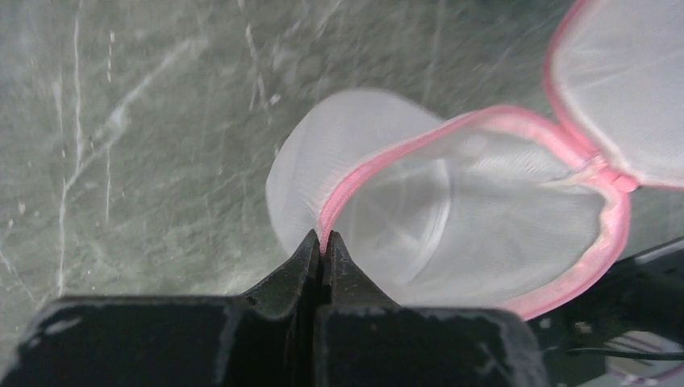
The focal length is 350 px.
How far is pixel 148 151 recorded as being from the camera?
0.273 meters

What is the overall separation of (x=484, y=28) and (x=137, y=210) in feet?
1.174

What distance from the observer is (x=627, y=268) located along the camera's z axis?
41.0 cm

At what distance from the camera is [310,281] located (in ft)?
0.300

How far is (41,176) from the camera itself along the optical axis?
0.838 ft

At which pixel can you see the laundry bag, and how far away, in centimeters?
(484,218), 21.3 centimeters

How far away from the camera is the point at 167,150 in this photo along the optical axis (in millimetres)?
276

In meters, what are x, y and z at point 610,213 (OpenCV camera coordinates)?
(0.150, 0.010, 0.192)

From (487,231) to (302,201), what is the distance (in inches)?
6.00

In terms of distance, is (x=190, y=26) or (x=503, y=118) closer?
(x=503, y=118)

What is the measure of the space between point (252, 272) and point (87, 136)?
16.5 cm

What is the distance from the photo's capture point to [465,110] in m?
0.344

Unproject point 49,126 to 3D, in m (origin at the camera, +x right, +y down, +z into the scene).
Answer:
(-0.216, -0.051, 0.255)

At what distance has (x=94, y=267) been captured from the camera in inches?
10.59

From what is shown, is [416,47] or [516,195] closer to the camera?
[516,195]

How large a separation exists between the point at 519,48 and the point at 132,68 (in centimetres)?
35.9

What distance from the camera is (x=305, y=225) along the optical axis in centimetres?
30.4

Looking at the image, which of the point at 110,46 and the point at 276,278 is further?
the point at 110,46
